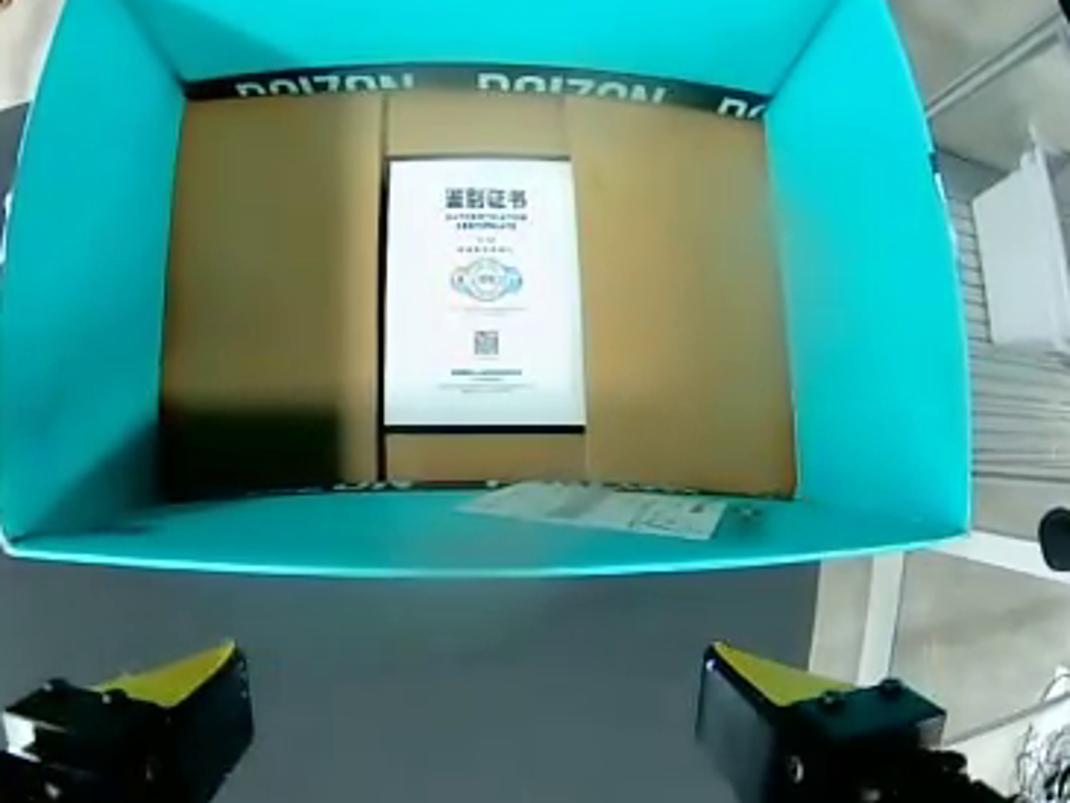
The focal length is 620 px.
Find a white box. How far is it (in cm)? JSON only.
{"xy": [485, 338], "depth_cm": 34.8}
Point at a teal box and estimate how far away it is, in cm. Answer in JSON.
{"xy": [798, 54], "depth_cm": 27.2}
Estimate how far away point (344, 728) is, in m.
0.349
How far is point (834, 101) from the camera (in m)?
0.257
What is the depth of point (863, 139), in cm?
24.1
